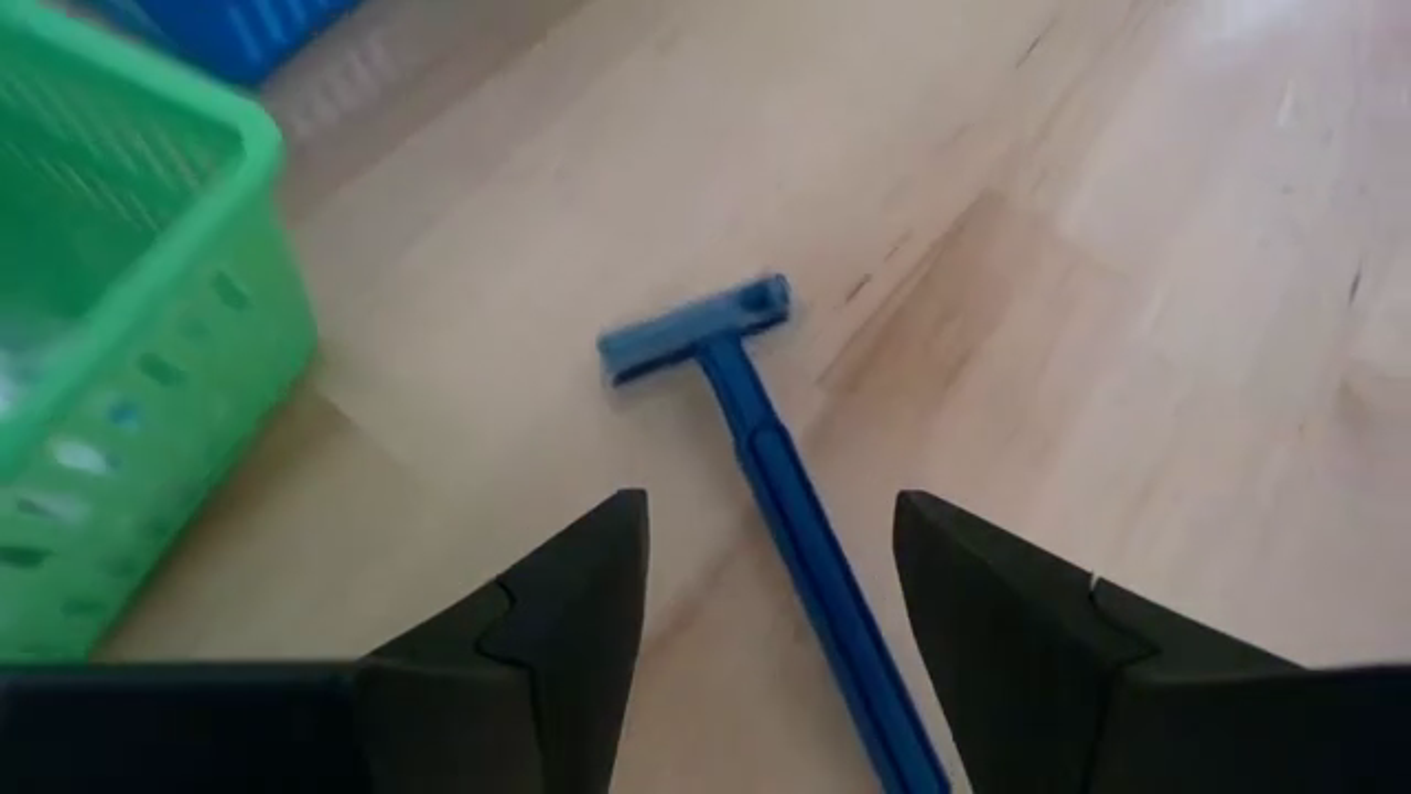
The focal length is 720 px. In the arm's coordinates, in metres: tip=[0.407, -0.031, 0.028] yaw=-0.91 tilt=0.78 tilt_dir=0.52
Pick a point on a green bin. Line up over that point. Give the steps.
Green bin: at (133, 331)
Going straight down, the gripper lands at: (741, 568)
Error right in the image ≈ -0.084 m
Error up in the image ≈ 0.016 m
Image right, in the arm's axes = (cos(yaw), sin(yaw)) = (cos(-0.91), sin(-0.91)) = (0.614, -0.790)
Image up, in the arm's axes = (-sin(yaw), cos(yaw)) = (0.790, 0.614)
Move = error right × image right + error up × image up = -0.084 × (0.614, -0.790) + 0.016 × (0.790, 0.614) = (-0.039, 0.076) m
Goal = tip + move = (0.407, -0.031) + (-0.039, 0.076) = (0.368, 0.045) m
Length of the move = √((-0.039)² + 0.076²) = 0.085 m
Lined up before moving (within 0.02 m)? 0.085 ≥ 0.02, so no
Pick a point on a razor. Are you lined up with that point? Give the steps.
Razor: at (761, 473)
Going straight down, the gripper lands at: (741, 568)
Error right in the image ≈ 0.000 m
Error up in the image ≈ 0.014 m
Image right, in the arm's axes = (cos(yaw), sin(yaw)) = (cos(-0.91), sin(-0.91)) = (0.614, -0.790)
Image up, in the arm's axes = (-sin(yaw), cos(yaw)) = (0.790, 0.614)
Move = error right × image right + error up × image up = 0.000 × (0.614, -0.790) + 0.014 × (0.790, 0.614) = (0.011, 0.009) m
Goal = tip + move = (0.407, -0.031) + (0.011, 0.009) = (0.418, -0.022) m
Length of the move = √(0.011² + 0.009²) = 0.014 m
Lined up (within 0.02 m)? 0.014 < 0.02, so yes
